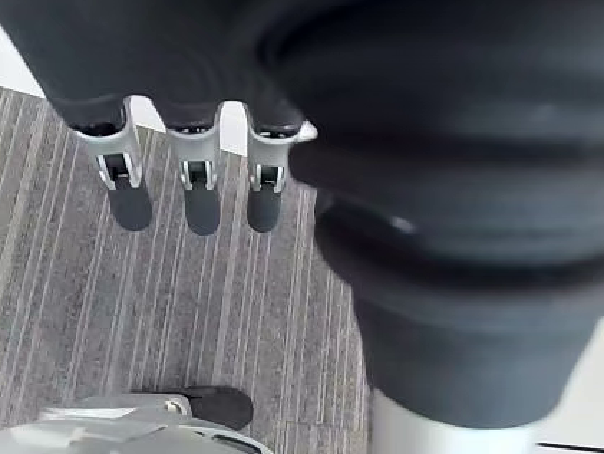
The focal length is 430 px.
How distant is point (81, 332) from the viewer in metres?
0.550

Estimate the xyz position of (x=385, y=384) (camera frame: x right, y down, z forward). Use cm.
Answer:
(1.3, 2.4, 6.6)

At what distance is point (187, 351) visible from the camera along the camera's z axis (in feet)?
1.951

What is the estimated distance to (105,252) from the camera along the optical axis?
594 mm

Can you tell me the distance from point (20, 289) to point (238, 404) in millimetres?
324

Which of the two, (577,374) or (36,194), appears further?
(36,194)

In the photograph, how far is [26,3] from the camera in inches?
2.74

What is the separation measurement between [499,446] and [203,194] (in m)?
0.159

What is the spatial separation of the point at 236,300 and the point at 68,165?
11.96 inches

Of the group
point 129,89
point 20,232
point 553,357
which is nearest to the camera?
point 553,357

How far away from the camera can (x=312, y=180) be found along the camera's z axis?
7.2cm

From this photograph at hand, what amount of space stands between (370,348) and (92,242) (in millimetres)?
603

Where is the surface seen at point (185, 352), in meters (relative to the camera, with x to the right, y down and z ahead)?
(-0.164, 0.177, 0.593)

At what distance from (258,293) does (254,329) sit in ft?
0.183

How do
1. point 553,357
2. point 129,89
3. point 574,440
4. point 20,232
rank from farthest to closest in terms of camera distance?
point 20,232 > point 574,440 > point 129,89 > point 553,357

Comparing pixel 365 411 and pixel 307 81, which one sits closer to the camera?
pixel 307 81

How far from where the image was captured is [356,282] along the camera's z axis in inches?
2.62

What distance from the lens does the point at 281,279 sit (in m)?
0.686

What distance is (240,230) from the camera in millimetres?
682

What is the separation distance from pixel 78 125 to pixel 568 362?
0.449 feet

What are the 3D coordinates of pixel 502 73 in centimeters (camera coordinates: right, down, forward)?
(2.1, -1.6, 4.9)

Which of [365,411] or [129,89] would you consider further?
[365,411]

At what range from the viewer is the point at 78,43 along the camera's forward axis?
81mm
